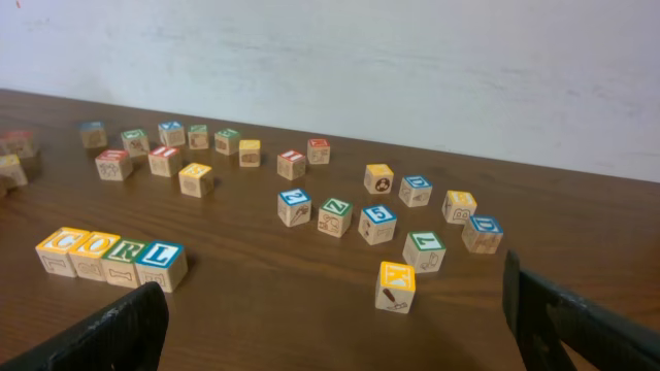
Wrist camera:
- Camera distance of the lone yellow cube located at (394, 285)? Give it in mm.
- Roughly 286 mm.
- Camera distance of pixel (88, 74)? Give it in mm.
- Roughly 651 mm.
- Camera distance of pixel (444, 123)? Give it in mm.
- Roughly 585 mm.
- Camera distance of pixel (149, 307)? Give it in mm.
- Roughly 85 mm.
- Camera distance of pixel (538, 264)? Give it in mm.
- Roughly 370 mm.
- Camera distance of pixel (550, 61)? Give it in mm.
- Roughly 511 mm.
